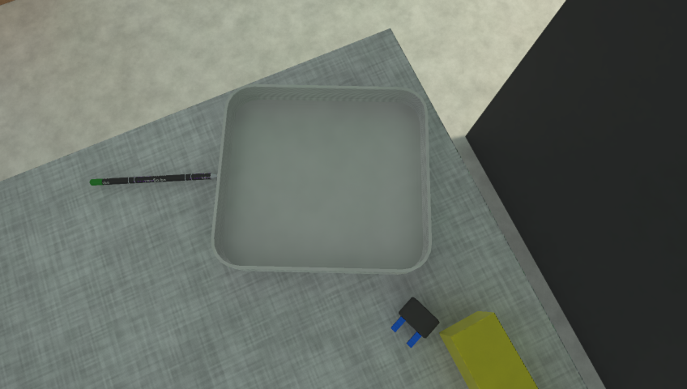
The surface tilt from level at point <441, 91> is 0°.
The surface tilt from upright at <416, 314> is 90°.
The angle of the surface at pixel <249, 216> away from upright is 90°.
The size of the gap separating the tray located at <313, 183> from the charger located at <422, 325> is 0.026 metres.
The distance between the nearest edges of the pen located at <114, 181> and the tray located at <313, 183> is 0.008 metres.
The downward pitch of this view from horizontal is 76°.
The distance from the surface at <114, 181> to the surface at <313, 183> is 0.227 metres.
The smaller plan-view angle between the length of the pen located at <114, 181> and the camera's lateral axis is 3°.
